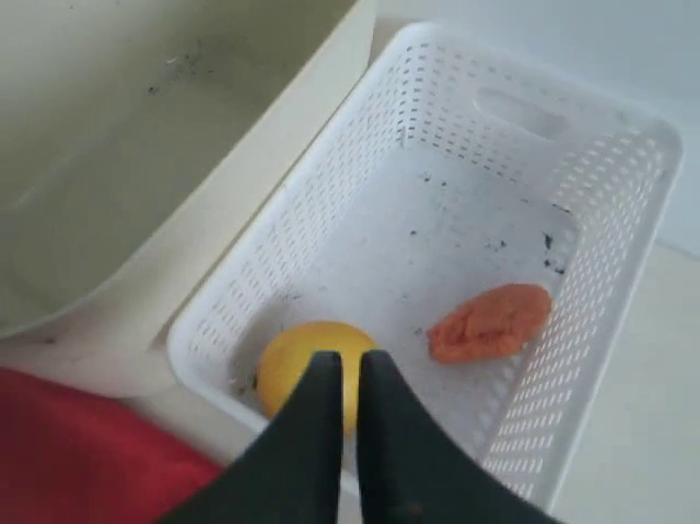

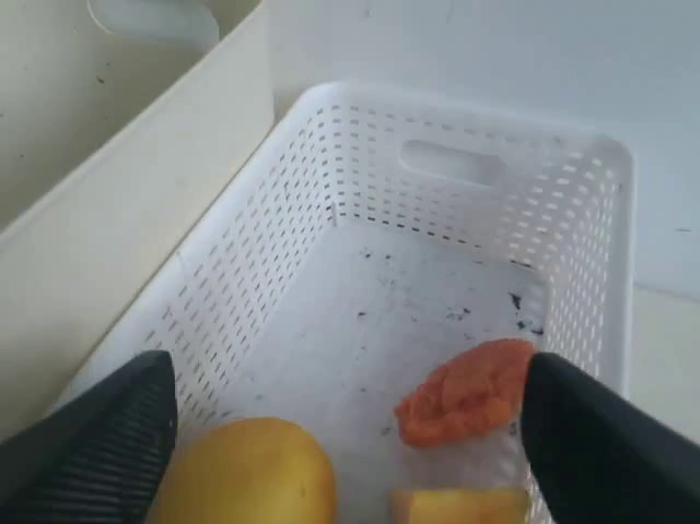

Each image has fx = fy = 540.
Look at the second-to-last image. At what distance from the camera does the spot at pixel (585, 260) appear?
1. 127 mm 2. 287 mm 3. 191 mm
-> 2. 287 mm
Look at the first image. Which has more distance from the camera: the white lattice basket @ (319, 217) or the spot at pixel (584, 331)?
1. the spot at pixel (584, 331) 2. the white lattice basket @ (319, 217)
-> 2. the white lattice basket @ (319, 217)
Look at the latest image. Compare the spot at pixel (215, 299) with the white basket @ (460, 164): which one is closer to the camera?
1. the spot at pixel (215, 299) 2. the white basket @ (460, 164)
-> 1. the spot at pixel (215, 299)
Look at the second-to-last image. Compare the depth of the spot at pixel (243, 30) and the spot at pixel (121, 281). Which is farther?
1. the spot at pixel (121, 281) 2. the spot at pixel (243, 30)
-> 2. the spot at pixel (243, 30)
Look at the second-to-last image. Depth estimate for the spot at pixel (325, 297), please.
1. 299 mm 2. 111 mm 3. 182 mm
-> 1. 299 mm
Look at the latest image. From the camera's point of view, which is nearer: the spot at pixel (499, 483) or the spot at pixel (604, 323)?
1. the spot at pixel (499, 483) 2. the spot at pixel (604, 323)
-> 2. the spot at pixel (604, 323)
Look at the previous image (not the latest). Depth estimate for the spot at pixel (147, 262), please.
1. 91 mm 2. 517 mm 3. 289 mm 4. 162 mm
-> 4. 162 mm
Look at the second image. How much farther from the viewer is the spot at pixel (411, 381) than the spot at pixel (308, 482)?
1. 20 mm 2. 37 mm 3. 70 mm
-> 3. 70 mm
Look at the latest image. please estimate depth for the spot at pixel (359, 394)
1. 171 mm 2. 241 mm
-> 2. 241 mm
